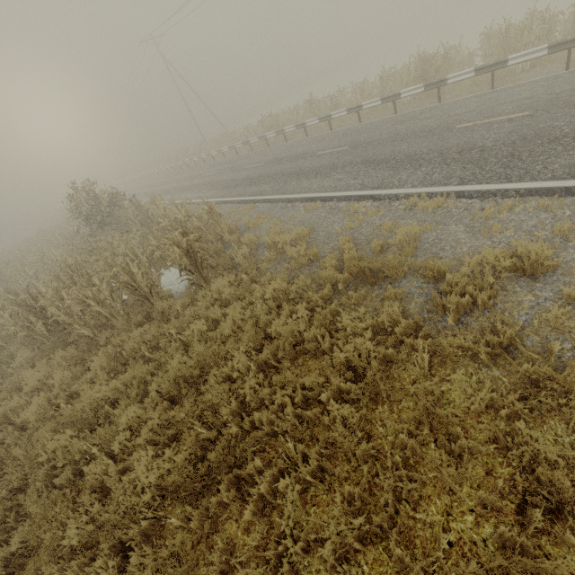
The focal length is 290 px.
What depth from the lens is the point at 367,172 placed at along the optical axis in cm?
906

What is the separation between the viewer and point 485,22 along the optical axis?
30.3 m

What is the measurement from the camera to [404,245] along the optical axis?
17.4ft

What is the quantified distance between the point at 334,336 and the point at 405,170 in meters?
5.81

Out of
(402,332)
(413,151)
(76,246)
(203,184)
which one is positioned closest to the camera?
(402,332)

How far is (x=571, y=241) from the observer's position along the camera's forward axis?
4297mm

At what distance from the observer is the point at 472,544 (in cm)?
253

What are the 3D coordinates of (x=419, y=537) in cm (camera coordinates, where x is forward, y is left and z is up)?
(270, -123, -235)

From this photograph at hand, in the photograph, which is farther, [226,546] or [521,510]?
[226,546]

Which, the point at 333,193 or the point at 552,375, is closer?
the point at 552,375

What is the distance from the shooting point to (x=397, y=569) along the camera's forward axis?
2.60 metres

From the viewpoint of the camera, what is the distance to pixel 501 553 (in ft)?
7.97

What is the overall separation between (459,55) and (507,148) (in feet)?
42.1

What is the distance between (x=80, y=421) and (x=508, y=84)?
54.9ft

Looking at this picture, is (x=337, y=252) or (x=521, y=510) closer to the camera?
(x=521, y=510)

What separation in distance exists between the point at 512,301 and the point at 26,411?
949cm

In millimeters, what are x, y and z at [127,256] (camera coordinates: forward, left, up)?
(8617, 4807, 929)

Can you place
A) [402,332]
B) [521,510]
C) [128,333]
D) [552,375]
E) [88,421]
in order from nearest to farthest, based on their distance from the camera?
[521,510]
[552,375]
[402,332]
[88,421]
[128,333]

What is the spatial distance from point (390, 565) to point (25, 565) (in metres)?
5.05

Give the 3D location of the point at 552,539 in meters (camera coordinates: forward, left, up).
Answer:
(2.34, -2.16, -2.05)
